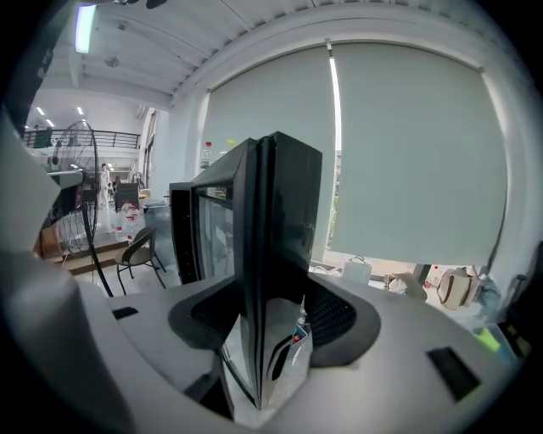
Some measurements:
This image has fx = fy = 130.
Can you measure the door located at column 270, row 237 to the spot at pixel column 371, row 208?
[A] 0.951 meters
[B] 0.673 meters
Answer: A
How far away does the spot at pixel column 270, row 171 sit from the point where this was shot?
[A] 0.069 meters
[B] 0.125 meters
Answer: A
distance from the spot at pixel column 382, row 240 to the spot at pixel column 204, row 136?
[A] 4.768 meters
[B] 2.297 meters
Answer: B
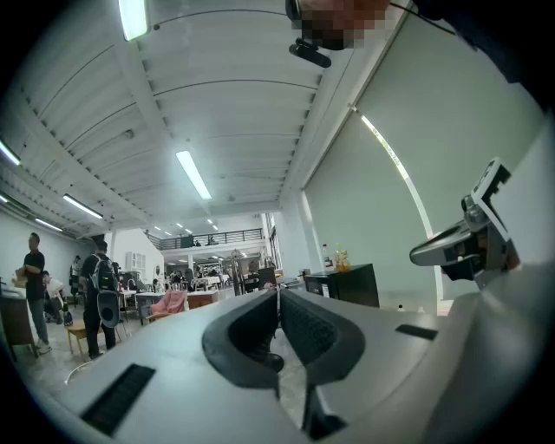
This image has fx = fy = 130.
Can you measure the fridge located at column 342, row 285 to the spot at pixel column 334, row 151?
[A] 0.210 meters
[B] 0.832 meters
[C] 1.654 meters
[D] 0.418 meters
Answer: C
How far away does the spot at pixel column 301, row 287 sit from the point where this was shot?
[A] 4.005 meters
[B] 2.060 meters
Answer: B
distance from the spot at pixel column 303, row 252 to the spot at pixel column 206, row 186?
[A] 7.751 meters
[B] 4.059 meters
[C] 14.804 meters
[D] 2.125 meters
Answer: D
